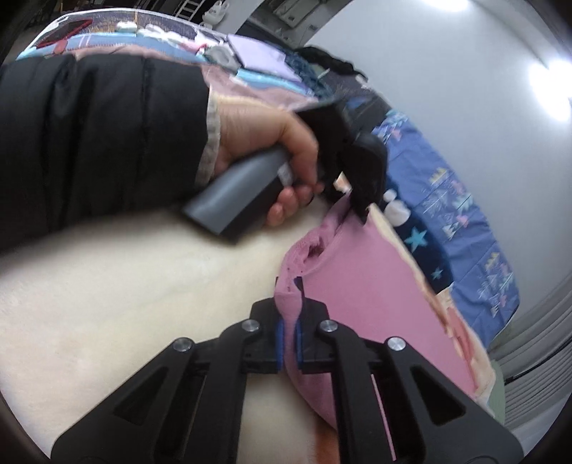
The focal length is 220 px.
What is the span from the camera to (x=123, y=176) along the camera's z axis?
2.89 inches

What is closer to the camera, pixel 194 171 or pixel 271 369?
pixel 271 369

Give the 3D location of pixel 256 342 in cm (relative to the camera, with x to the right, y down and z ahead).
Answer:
(-1.1, 4.3, 7.2)

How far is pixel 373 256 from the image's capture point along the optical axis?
9.36 inches

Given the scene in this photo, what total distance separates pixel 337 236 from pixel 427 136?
1240 mm

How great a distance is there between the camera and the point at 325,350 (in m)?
0.069

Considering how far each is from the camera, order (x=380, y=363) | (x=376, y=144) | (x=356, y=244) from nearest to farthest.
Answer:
(x=380, y=363) < (x=376, y=144) < (x=356, y=244)

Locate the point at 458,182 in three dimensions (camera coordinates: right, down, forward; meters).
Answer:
(0.928, -0.236, 0.902)

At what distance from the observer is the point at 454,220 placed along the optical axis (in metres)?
0.894

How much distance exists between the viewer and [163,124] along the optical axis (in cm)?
7.4

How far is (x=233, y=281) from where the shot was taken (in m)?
0.115

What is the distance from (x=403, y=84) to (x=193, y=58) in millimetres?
1297

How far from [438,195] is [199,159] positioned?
3.868 ft

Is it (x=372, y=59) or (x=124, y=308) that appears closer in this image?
(x=124, y=308)

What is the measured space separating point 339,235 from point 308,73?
44.57 inches

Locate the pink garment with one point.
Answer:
(375,303)

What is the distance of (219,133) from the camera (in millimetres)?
104

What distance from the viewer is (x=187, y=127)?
0.084m
